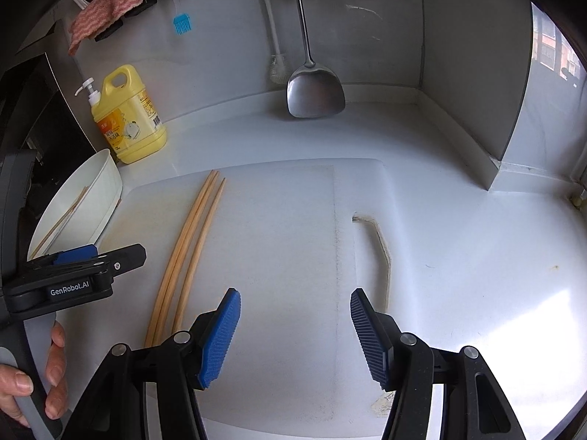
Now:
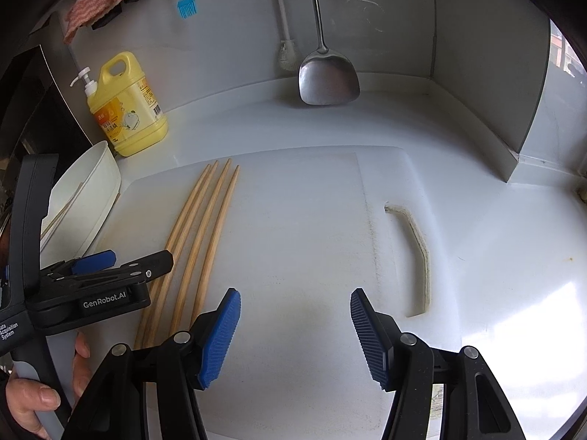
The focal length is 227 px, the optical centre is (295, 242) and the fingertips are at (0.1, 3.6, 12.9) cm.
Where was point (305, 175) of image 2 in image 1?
[283, 187]
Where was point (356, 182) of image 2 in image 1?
[329, 193]
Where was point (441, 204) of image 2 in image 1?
[414, 214]
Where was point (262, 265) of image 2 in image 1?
[240, 268]
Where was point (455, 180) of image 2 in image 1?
[431, 190]
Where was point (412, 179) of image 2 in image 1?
[385, 190]
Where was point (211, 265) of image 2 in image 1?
[195, 267]
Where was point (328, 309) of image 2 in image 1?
[302, 311]
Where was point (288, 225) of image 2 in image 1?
[265, 233]
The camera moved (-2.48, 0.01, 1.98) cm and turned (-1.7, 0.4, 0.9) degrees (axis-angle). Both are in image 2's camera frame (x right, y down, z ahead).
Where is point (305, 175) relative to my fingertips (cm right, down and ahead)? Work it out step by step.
Same point in image 1: (283, 187)
Lens distortion: small
With the camera's turn undone = (283, 187) rotated by (1.7, -0.4, -0.9) degrees = (280, 180)
Parallax in x = 280 - 305 = -25 px
Pixels from centre = 280 - 295 = -15 px
Depth = (focal length * move right - pixels from centre * move ahead) / parallax = (227 * (-2.48) - (-15) * 1.98) / (-25) = (-562.96 - (-29.7)) / (-25) = -533.26 / (-25) = 21.3 cm
Right of the camera ≈ 0.9 cm
Down from the camera ≈ -6.5 cm
Offset = (right, down, depth) - fingertips = (0.9, -6.5, 21.3) - (0.1, 3.6, 12.9) = (0.8, -10.1, 8.4) cm
Between the fingers? no
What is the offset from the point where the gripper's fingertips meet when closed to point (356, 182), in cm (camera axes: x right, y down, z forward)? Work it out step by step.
Same point in image 1: (329, 193)
Lens distortion: too large to triangulate
Depth ≈ 19.9 cm
Right of the camera ≈ 5.6 cm
Down from the camera ≈ -5.6 cm
Offset = (right, down, depth) - fingertips = (5.6, -5.6, 19.9) - (0.1, 3.6, 12.9) = (5.5, -9.2, 7.0) cm
Between the fingers? no
